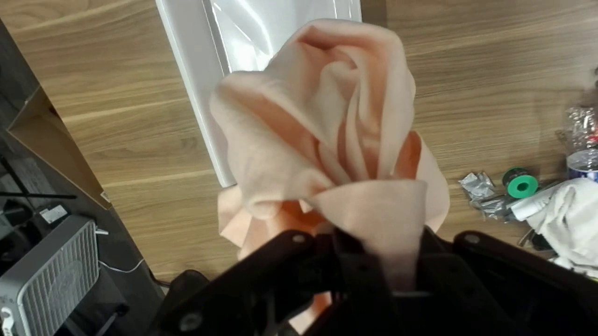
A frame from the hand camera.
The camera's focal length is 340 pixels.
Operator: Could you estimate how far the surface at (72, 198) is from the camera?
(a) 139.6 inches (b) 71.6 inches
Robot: b
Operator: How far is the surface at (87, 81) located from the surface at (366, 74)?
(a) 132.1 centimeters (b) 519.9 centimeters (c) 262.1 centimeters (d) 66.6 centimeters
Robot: d
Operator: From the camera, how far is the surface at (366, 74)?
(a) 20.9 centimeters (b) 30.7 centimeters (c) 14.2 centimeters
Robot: c
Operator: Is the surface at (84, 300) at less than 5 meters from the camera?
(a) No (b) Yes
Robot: b
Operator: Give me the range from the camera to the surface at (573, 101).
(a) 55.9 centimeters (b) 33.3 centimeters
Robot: a
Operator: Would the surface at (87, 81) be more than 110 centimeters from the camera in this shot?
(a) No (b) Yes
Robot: a
